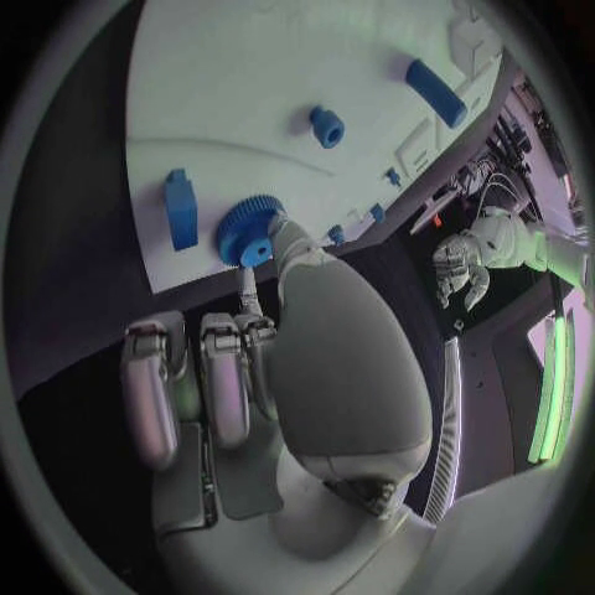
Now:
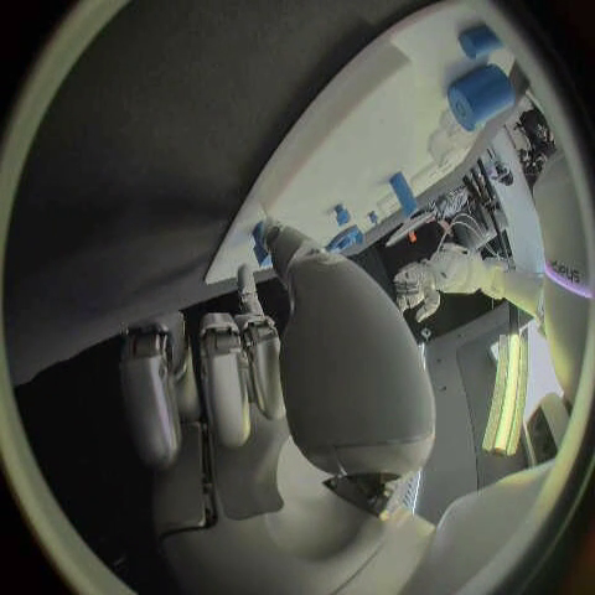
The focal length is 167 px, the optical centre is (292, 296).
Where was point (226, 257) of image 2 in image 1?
[160, 248]
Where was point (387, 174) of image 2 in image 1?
[396, 58]
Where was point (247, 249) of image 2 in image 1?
hidden
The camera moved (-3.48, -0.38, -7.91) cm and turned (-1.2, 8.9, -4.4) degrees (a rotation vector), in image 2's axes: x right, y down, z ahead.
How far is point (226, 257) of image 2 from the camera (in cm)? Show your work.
Same point in image 1: (160, 248)
Lens distortion: too large to triangulate
Estimated depth ≈ 15.4 cm
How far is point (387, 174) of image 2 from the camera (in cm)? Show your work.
Same point in image 1: (396, 58)
Lens distortion: too large to triangulate
Estimated depth ≈ 12.7 cm
